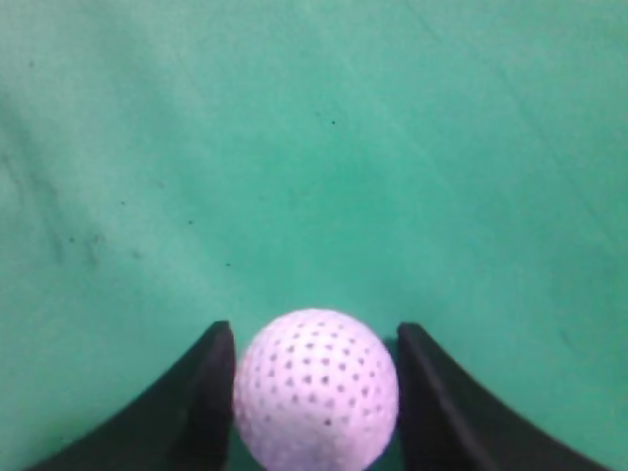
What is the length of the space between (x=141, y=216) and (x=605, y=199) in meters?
0.133

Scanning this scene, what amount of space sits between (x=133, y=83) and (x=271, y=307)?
7.5cm

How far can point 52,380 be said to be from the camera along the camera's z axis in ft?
0.482

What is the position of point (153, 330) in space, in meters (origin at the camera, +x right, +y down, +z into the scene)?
(-0.049, 0.034, 0.144)

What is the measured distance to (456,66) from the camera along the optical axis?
0.440 feet

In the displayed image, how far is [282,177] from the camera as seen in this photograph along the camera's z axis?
5.45 inches

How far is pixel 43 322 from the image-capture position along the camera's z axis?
145mm

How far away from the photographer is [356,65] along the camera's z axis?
134mm

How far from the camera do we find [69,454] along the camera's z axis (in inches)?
2.55

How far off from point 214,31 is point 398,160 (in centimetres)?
6.3

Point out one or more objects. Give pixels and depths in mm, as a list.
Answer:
- ball (316, 388): 105 mm

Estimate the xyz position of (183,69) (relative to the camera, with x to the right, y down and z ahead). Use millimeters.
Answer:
(-37, -42, 135)

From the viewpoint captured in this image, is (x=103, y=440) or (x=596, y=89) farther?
(x=596, y=89)

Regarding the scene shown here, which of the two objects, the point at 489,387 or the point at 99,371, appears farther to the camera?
the point at 99,371

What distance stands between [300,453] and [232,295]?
0.172 ft

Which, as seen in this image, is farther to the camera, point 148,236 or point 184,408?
point 148,236

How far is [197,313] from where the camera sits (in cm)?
14.3

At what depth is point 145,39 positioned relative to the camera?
0.135m
